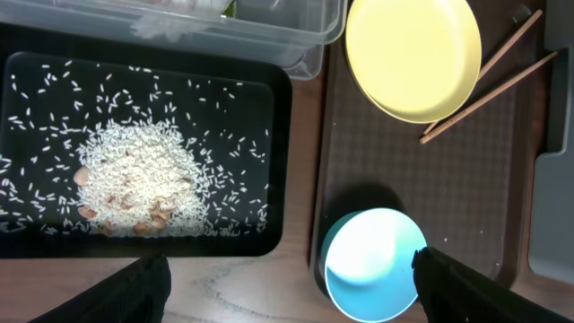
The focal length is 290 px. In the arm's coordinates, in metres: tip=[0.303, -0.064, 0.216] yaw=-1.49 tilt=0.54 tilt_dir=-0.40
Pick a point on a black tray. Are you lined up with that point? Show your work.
Black tray: pixel (252, 113)
Going straight down, the gripper lands at: (232, 196)
Error right in the picture ≈ 0.020 m
Error up in the picture ≈ 0.090 m
Picture right, in the arm's axes = (cos(yaw), sin(yaw)) = (cos(-1.49), sin(-1.49)) = (0.081, -0.997)
Picture up, in the arm's axes = (-sin(yaw), cos(yaw)) = (0.997, 0.081)
Move = error right × picture right + error up × picture up = 0.020 × (0.081, -0.997) + 0.090 × (0.997, 0.081) = (0.091, -0.013) m
Target = tip + move = (0.303, -0.064) + (0.091, -0.013) = (0.394, -0.077) m
Length of the move = √(0.091² + (-0.013)²) = 0.092 m
Lined up (within 0.02 m)? 0.092 ≥ 0.02, so no
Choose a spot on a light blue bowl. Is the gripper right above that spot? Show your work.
Light blue bowl: pixel (373, 240)
Going straight down, the gripper lands at: (232, 196)
Error right in the picture ≈ 0.164 m
Error up in the picture ≈ -0.054 m
Picture right, in the arm's axes = (cos(yaw), sin(yaw)) = (cos(-1.49), sin(-1.49)) = (0.081, -0.997)
Picture up, in the arm's axes = (-sin(yaw), cos(yaw)) = (0.997, 0.081)
Move = error right × picture right + error up × picture up = 0.164 × (0.081, -0.997) + (-0.054) × (0.997, 0.081) = (-0.041, -0.168) m
Target = tip + move = (0.303, -0.064) + (-0.041, -0.168) = (0.262, -0.232) m
Length of the move = √((-0.041)² + (-0.168)²) = 0.173 m
Lined up (within 0.02 m)? 0.173 ≥ 0.02, so no
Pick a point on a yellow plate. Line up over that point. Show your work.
Yellow plate: pixel (413, 37)
Going straight down, the gripper lands at: (232, 196)
Error right in the picture ≈ 0.220 m
Error up in the picture ≈ 0.195 m
Picture right, in the arm's axes = (cos(yaw), sin(yaw)) = (cos(-1.49), sin(-1.49)) = (0.081, -0.997)
Picture up, in the arm's axes = (-sin(yaw), cos(yaw)) = (0.997, 0.081)
Move = error right × picture right + error up × picture up = 0.220 × (0.081, -0.997) + 0.195 × (0.997, 0.081) = (0.212, -0.204) m
Target = tip + move = (0.303, -0.064) + (0.212, -0.204) = (0.515, -0.268) m
Length of the move = √(0.212² + (-0.204)²) = 0.294 m
Lined up already (within 0.02 m)? 0.294 ≥ 0.02, so no
